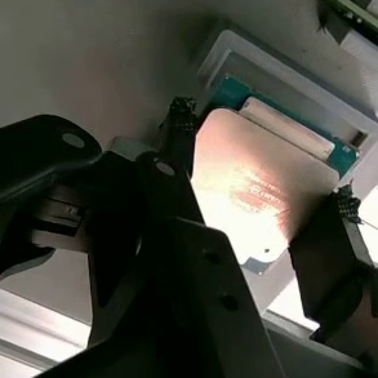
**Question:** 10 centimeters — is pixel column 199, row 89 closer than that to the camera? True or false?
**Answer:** False.

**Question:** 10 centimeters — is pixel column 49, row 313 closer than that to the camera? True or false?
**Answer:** False.

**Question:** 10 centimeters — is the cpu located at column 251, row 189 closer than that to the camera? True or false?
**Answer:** False.

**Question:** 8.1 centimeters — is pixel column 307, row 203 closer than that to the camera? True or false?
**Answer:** False.

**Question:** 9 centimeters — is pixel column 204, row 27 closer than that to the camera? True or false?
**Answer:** False.

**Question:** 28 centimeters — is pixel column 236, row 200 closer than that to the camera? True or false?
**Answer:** True.

